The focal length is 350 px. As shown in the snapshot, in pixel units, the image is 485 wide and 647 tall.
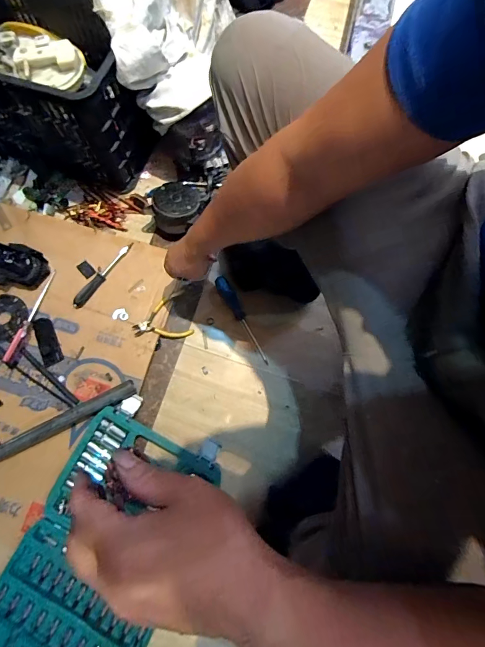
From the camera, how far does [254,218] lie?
0.38m

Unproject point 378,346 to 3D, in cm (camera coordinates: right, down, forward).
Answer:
(13.5, 2.0, 37.2)

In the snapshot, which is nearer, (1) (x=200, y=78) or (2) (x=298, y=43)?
(2) (x=298, y=43)

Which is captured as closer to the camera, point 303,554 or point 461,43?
point 461,43

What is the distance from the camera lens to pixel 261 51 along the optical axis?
36.0 centimetres

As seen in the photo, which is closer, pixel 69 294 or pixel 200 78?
pixel 200 78

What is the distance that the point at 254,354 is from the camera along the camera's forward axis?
726 millimetres

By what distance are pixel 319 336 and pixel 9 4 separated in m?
1.08

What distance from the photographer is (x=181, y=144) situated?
787mm

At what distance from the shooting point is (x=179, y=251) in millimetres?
524

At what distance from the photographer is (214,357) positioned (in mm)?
724

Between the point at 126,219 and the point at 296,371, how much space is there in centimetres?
49.9

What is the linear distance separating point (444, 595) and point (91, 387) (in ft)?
1.98

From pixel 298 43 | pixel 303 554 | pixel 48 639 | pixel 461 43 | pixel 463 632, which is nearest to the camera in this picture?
pixel 461 43

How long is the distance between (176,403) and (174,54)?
0.68 metres

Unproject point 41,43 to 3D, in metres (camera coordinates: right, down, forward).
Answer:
(-0.357, -0.497, 0.550)

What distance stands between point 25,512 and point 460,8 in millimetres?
850

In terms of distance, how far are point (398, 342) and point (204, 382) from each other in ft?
1.39

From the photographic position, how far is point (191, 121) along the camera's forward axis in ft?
2.15

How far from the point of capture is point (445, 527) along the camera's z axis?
0.32 metres

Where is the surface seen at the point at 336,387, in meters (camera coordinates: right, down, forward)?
(0.175, 0.117, 0.705)

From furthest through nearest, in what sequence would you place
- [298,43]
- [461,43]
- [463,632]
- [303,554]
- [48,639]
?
[48,639]
[303,554]
[298,43]
[463,632]
[461,43]

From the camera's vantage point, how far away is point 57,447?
2.208 ft
